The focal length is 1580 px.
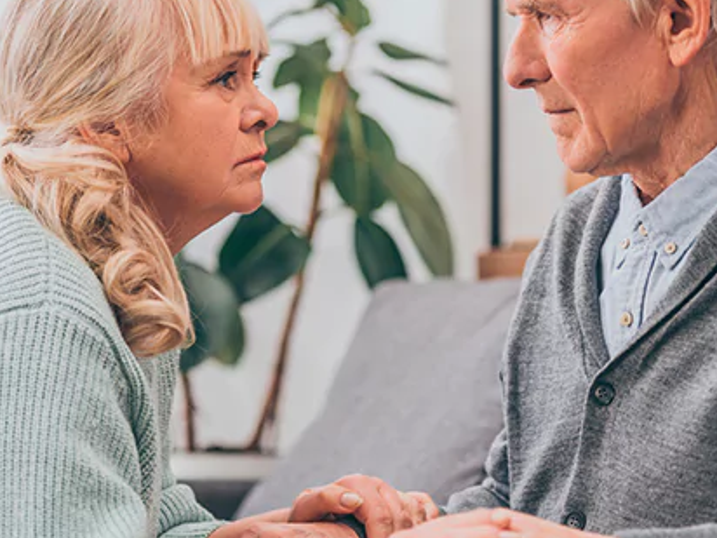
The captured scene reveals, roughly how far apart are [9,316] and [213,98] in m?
0.36

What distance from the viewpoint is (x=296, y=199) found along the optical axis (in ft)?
11.6

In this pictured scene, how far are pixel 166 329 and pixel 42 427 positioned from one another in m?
0.18

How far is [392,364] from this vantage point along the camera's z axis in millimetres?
2506

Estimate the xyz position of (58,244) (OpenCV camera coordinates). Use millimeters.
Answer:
(-252, -20, 1337)

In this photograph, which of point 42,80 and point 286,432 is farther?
point 286,432

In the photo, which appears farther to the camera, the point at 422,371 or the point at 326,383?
the point at 326,383

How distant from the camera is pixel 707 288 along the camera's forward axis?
1367 millimetres

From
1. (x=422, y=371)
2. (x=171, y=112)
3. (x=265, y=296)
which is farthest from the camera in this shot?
(x=265, y=296)

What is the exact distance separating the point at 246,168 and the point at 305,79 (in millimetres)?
1685

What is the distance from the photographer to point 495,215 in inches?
137

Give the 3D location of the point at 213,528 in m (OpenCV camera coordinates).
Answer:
(-0.15, 0.27, 1.66)

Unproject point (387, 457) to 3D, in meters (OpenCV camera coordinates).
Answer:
(0.04, 0.27, 2.28)

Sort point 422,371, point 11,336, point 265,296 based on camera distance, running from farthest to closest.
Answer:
point 265,296 > point 422,371 > point 11,336

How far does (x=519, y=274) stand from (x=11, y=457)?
183 cm

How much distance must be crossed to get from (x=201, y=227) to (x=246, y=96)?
0.14 metres

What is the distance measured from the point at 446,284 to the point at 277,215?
2.78 feet

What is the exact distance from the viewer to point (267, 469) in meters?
3.02

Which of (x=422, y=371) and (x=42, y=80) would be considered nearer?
(x=42, y=80)

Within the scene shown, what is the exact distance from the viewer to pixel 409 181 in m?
3.29

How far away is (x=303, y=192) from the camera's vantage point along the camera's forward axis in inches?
140

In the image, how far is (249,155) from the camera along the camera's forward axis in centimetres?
158

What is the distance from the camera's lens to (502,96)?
12.1 ft
